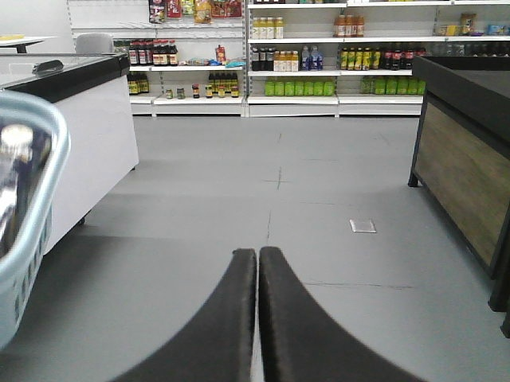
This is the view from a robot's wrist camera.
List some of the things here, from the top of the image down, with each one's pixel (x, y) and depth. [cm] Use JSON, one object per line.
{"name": "gray chair", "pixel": [93, 43], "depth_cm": 259.2}
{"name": "green bottle", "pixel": [380, 83], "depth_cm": 398.8}
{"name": "green bottle", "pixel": [391, 84], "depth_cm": 398.7}
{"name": "green bottle", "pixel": [299, 85], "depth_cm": 402.1}
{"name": "green bottle", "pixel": [319, 85], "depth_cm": 400.6}
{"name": "green bottle", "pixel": [328, 85], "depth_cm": 399.4}
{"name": "green bottle", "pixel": [308, 85], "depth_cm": 401.6}
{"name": "green bottle", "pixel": [289, 86], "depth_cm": 402.4}
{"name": "green bottle", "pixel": [279, 89], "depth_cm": 405.0}
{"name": "white checkout counter", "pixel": [91, 92], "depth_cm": 147.8}
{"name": "white store shelf", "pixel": [256, 99], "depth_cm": 403.5}

